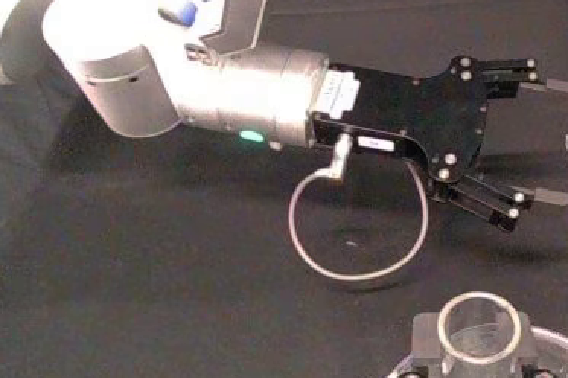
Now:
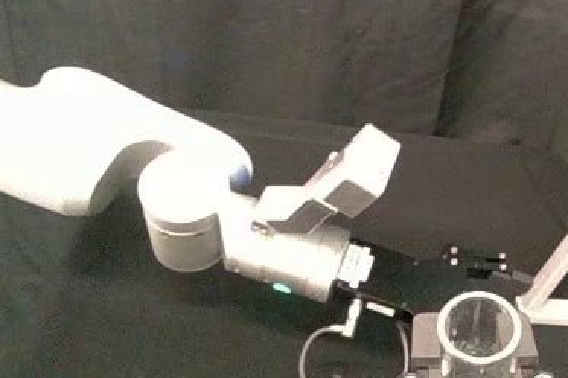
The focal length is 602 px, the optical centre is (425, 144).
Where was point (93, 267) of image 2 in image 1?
[71, 163]
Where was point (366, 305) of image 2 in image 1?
[357, 141]
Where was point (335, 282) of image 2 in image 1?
[312, 116]
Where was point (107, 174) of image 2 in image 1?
[14, 24]
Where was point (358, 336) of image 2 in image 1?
[377, 198]
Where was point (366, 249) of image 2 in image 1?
[349, 73]
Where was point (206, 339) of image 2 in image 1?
[197, 220]
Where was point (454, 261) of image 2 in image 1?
[466, 75]
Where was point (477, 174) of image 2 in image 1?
[512, 20]
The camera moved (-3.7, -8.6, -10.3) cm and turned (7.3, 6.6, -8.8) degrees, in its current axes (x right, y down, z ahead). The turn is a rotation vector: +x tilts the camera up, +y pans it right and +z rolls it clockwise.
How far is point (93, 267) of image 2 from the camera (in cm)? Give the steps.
Same point in image 1: (71, 163)
Lens distortion: small
With the camera's turn undone = (71, 163) rotated by (-7.3, -6.6, 8.8) degrees = (-37, 180)
Shift in x = -37 - 93 = -130 px
Pixels from centre = -37 - 425 = -462 px
Depth = (focal length * move right - pixels from centre * move ahead) / shift = (602 * (-3.7) - (-462) * (-10.3)) / (-130) = (-2227.4 - 4758.6) / (-130) = -6986 / (-130) = 53.7 cm
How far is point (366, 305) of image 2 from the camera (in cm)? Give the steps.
Same point in image 1: (357, 141)
Lens distortion: small
With the camera's turn undone = (357, 141) rotated by (-7.3, -6.6, 8.8) degrees = (280, 202)
Shift in y = 202 - 305 = -103 px
Pixels from centre = 202 - 144 = 58 px
Depth = (focal length * move down - pixels from centre * move ahead) / shift = (602 * (-8.6) - 58 * (-10.3)) / (-103) = (-5177.2 - (-597.4)) / (-103) = -4579.8 / (-103) = 44.5 cm
